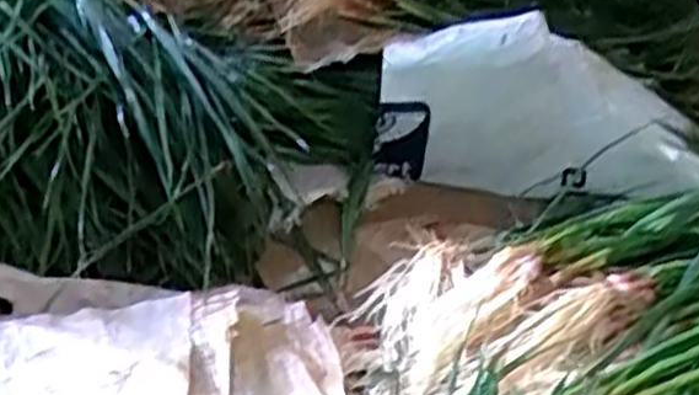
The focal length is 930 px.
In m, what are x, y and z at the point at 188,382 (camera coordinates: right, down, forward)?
(-0.138, 0.158, 0.794)

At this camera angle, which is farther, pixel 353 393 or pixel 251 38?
pixel 251 38

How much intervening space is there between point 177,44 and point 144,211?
293 mm

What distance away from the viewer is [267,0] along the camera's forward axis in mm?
1307

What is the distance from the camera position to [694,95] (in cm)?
148.4

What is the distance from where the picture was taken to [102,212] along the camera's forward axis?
97.2 centimetres

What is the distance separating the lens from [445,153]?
1.284m

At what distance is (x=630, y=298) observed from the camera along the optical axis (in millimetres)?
747

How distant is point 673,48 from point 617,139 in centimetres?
38.7

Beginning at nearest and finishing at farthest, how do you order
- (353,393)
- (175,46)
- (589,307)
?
(589,307), (353,393), (175,46)

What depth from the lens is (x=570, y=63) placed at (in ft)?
4.086

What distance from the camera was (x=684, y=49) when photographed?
5.042ft

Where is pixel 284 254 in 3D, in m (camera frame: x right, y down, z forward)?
(-0.081, 0.070, 1.151)

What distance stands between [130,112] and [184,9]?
15.03 inches

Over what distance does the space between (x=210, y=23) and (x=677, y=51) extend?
2.501 feet

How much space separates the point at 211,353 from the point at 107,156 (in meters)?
0.296

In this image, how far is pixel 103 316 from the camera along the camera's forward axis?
34.93 inches

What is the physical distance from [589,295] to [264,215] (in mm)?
502

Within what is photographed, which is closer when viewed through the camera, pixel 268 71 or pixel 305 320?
pixel 305 320

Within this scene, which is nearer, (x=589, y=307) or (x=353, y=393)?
(x=589, y=307)

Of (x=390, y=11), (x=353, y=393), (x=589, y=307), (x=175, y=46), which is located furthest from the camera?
(x=390, y=11)

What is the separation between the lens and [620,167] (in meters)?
1.251

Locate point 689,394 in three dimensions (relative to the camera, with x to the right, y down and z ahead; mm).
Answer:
(219, 126, 606)
